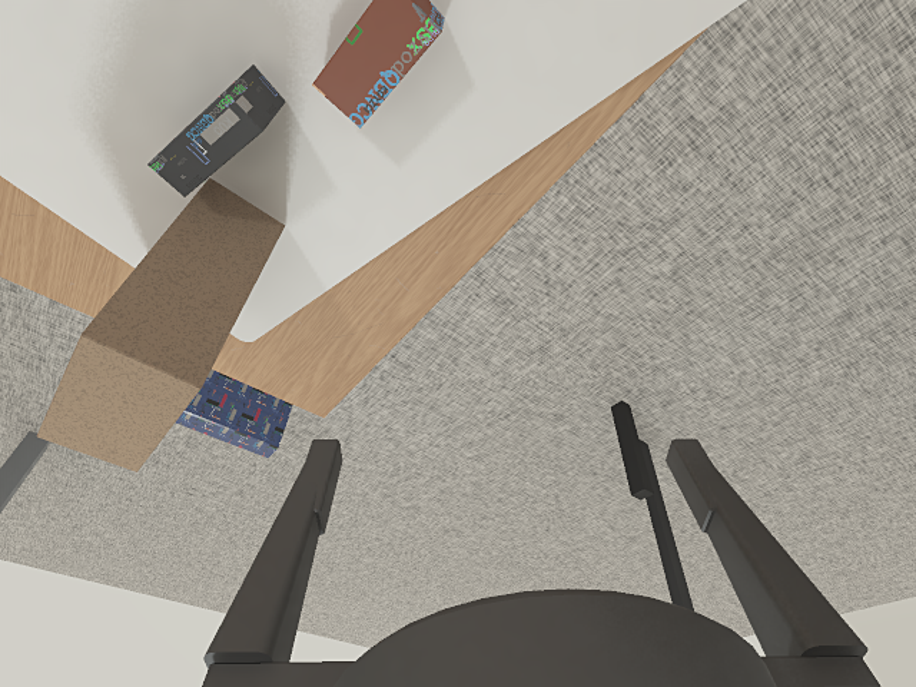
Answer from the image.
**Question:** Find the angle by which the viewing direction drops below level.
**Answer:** 45°

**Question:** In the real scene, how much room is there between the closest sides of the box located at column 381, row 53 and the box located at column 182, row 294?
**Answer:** 121 mm

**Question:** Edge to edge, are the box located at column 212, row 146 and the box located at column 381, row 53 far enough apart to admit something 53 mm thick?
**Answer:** No

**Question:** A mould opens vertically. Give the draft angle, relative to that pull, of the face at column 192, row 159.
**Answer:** 90°

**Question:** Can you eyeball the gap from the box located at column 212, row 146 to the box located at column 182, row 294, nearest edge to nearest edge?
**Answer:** 12 mm

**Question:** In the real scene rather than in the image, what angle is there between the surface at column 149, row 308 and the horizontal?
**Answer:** 90°

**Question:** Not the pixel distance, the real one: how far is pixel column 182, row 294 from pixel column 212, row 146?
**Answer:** 93 mm

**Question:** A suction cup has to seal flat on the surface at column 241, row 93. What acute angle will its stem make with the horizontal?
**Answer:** 0°

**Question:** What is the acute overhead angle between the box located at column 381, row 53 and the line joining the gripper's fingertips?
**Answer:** 47°

